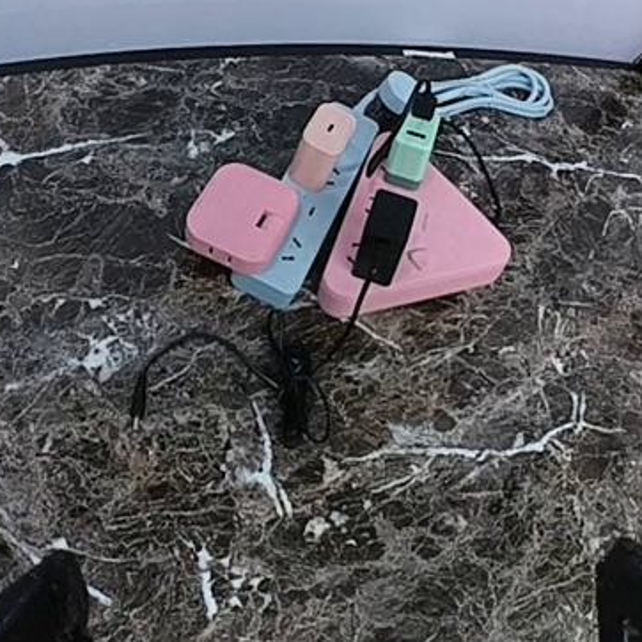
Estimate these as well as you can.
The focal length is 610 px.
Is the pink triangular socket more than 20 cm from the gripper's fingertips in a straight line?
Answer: yep
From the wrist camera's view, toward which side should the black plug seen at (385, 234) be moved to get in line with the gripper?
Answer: left
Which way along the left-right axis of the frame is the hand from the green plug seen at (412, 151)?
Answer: left
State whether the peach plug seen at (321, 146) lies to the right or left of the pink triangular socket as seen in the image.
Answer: left
